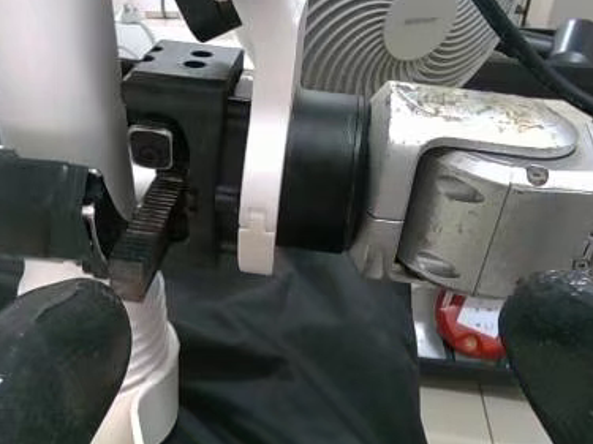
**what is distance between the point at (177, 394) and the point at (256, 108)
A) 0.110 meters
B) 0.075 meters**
A

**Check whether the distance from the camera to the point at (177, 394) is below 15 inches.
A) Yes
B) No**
A

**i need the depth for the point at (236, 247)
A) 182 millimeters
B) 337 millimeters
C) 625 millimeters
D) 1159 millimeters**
A

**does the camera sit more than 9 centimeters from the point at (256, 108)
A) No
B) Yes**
B

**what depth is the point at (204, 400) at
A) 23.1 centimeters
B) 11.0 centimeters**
A

